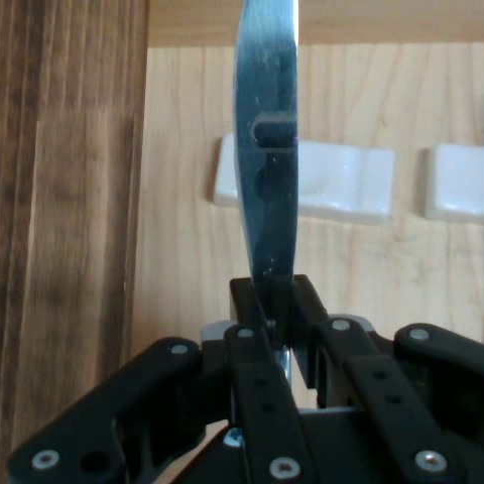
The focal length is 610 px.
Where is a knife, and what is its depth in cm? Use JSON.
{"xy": [267, 151], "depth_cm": 17.1}
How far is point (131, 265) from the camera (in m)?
0.288
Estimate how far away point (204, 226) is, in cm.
39.2
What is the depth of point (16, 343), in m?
0.290
